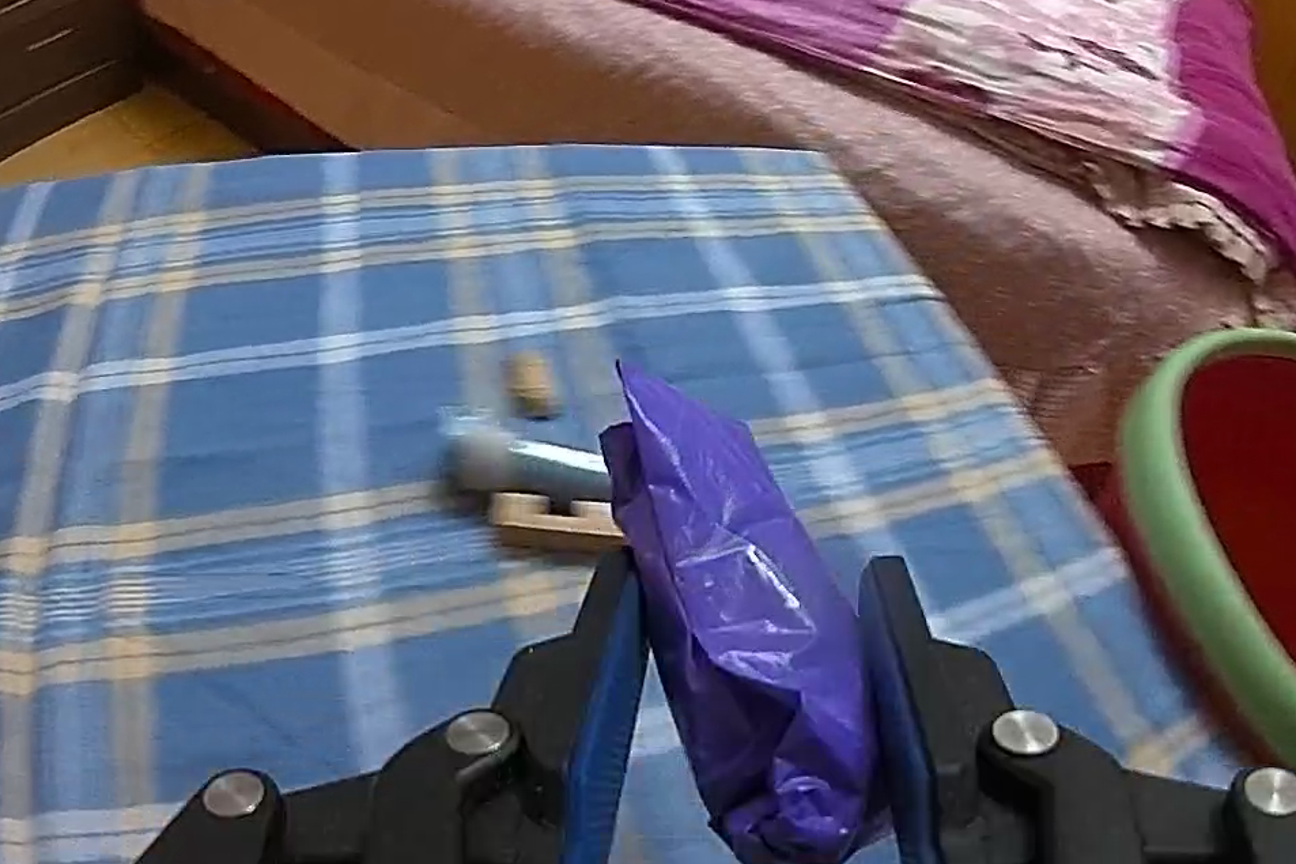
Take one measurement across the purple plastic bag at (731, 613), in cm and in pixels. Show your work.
True size ≈ 2.6 cm
Edge pixels: (651, 636), (836, 585)
Size in the image = √((836 - 651)² + (636 - 585)²) = 192 px
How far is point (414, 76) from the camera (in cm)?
89.2
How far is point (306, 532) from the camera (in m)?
0.206
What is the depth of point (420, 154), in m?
0.350
